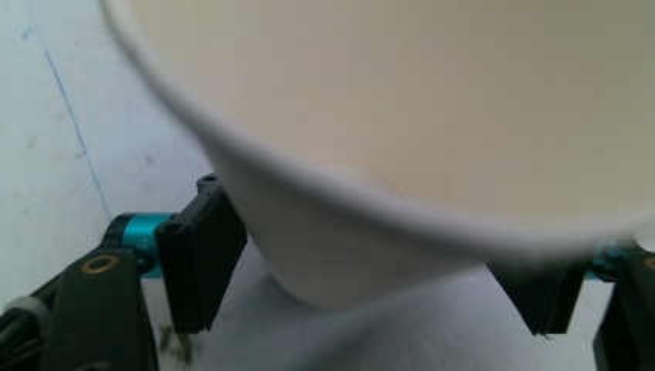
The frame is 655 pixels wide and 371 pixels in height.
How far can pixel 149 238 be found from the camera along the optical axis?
7.3cm

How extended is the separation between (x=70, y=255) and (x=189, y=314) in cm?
6.6

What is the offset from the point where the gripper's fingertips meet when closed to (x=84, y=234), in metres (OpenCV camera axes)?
(-0.093, 0.010, 0.000)

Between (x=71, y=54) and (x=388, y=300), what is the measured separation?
0.178m

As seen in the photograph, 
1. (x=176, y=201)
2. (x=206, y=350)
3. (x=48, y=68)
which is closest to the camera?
(x=206, y=350)

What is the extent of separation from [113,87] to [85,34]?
0.043 meters

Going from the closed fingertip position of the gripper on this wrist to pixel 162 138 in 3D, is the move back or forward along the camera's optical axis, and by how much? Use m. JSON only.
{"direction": "forward", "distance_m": 0.022}

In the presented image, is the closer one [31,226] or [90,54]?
[31,226]

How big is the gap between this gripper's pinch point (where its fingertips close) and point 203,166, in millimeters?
62

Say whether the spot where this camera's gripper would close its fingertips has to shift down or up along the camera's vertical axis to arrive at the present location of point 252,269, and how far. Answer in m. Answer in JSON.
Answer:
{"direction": "down", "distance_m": 0.022}

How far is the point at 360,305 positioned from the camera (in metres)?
0.097

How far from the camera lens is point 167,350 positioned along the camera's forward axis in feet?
0.316

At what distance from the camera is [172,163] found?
0.423 ft

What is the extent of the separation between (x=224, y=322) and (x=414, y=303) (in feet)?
0.196

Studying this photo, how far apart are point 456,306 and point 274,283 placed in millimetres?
59

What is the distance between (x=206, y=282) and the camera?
7.2cm

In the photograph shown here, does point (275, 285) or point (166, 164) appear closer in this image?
point (275, 285)

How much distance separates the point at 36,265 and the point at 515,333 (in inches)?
6.06

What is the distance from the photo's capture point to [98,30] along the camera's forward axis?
0.167 meters

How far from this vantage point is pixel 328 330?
10.2 cm

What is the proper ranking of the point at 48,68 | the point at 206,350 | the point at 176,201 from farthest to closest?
the point at 48,68 > the point at 176,201 > the point at 206,350

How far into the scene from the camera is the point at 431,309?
0.107m

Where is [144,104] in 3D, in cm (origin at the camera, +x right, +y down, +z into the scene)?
(-7.8, -3.4, 14.3)

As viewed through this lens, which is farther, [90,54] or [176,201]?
[90,54]

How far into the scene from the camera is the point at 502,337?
104 millimetres

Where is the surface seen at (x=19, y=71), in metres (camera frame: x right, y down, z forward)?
(-0.137, -0.050, 0.149)

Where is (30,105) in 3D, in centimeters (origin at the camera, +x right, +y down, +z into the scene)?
(-12.4, -3.3, 13.9)
